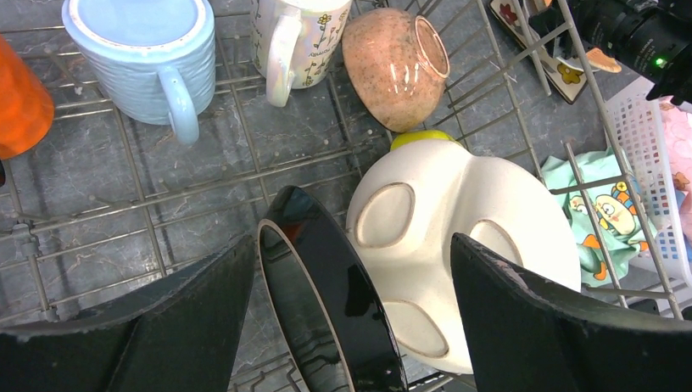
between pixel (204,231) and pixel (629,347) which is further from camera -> Pixel (204,231)
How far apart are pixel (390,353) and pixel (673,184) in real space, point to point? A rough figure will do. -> ~578 mm
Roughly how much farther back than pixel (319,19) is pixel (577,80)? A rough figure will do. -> ~284 mm
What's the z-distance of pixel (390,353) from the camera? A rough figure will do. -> ~188 mm
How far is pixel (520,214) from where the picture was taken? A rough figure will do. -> ~252 mm
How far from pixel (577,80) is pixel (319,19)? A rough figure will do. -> ~491 mm
